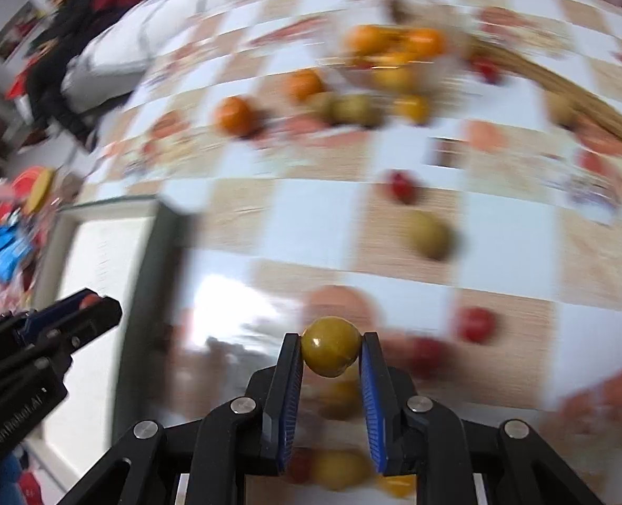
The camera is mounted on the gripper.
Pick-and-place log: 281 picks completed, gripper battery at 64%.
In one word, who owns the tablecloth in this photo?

Unknown

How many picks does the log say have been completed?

The log says 281 picks have been completed.

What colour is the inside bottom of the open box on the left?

The inside bottom of the box is white.

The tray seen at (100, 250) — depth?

about 29.0 centimetres

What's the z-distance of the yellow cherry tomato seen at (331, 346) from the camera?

about 10.7 centimetres

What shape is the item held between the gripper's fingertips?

Round, like a ball

